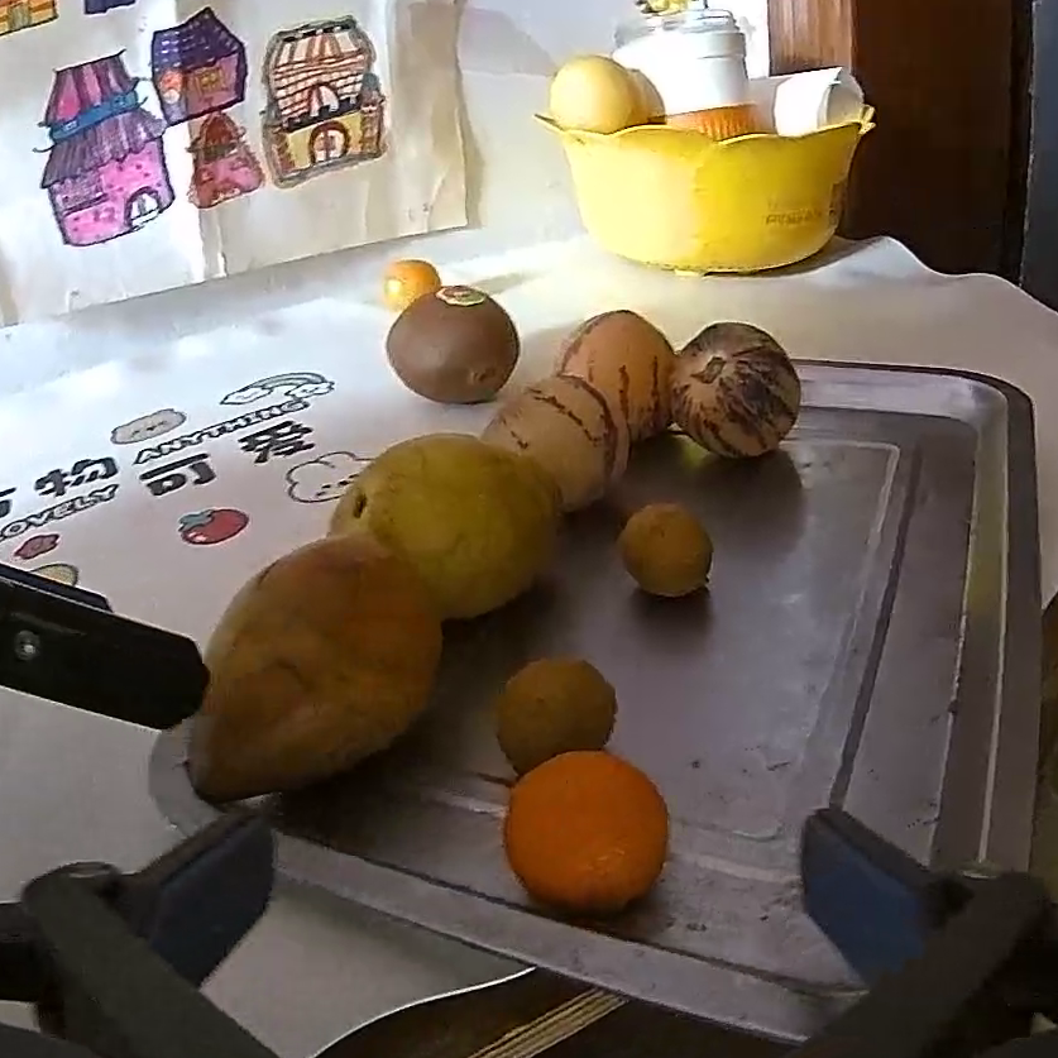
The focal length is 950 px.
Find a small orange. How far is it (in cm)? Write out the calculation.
Pixel: (585, 820)
Endpoints: (503, 833), (668, 833)
Size in pixels = 668 − 503 = 165 px
True size ≈ 3.3 cm
Depth = focal length × true size / size in pixels = 950 × 3.3 / 165 = 19.0 cm
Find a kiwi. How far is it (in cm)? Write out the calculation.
Pixel: (451, 348)
Endpoints: (420, 395), (490, 297)
Size in pixels = √((490 − 420)² + (395 − 297)²) = 120 px
True size ≈ 5.3 cm
Depth = focal length × true size / size in pixels = 950 × 5.3 / 120 = 42.0 cm
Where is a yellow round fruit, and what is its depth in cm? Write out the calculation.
Pixel: (558, 707)
Endpoints: (496, 728), (613, 690)
Size in pixels = √((613 − 496)² + (728 − 690)²) = 123 px
True size ≈ 2.8 cm
Depth = focal length × true size / size in pixels = 950 × 2.8 / 123 = 21.6 cm
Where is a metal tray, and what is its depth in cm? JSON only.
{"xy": [852, 661], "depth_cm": 24.0}
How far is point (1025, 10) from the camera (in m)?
0.591
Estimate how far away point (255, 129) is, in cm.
50.9
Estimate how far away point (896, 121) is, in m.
0.595
